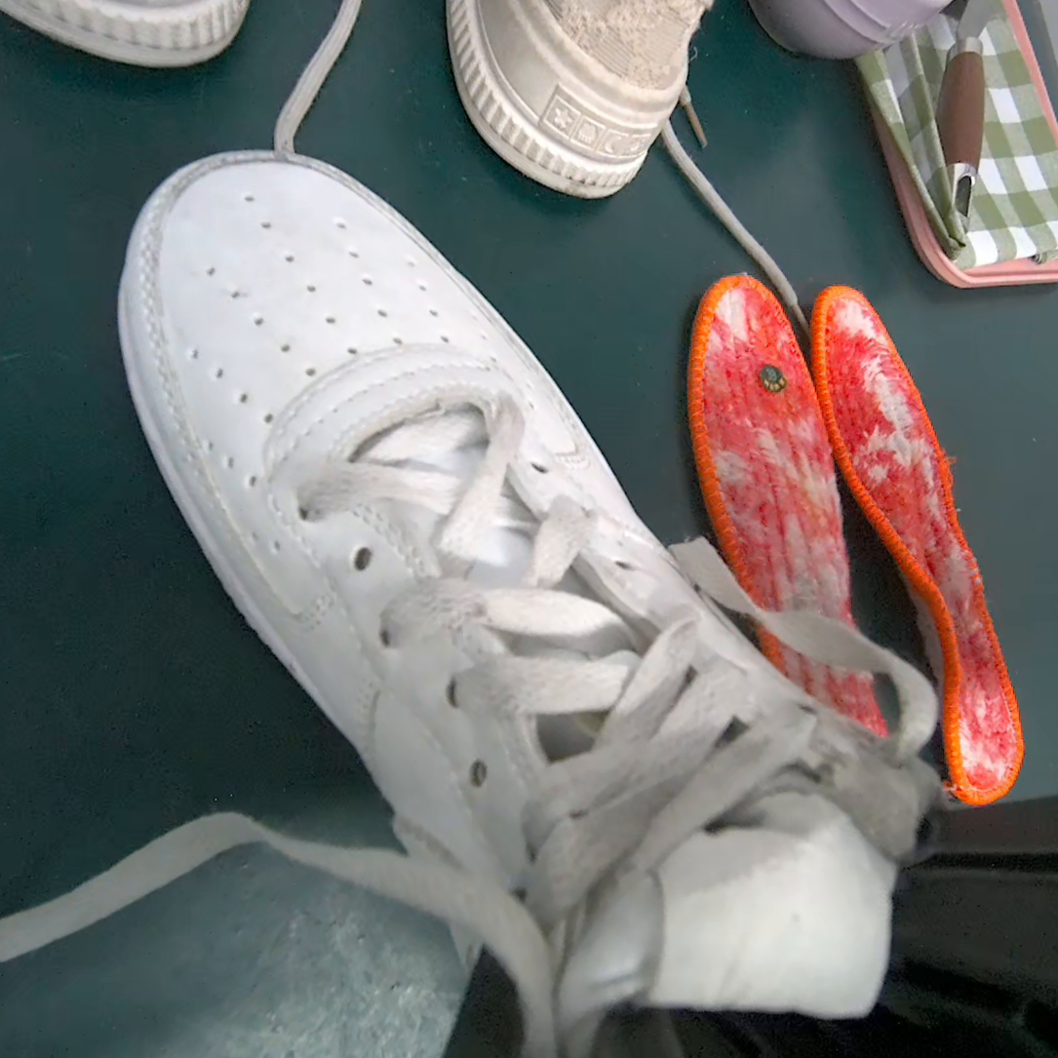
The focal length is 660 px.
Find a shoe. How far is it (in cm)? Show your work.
Pixel: (569, 70)
Edge pixels: (462, 98), (678, 98)
Size in the image = 678 - 462 = 216 px
Real size ≈ 7.0 cm
Depth = focal length * real size / size in the image = 660 * 7.0 / 216 = 21.4 cm
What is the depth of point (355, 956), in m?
0.165
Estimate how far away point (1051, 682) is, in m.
0.349
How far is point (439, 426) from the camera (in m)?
0.138
